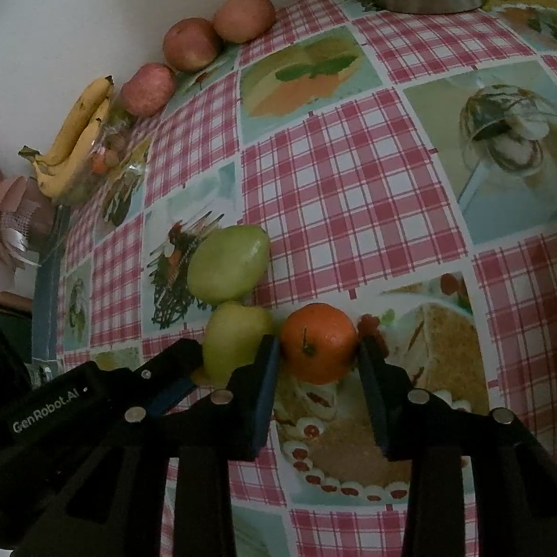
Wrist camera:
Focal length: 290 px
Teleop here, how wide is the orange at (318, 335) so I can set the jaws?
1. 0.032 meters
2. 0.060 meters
1.
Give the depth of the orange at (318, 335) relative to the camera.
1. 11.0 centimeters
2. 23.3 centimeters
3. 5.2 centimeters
1.
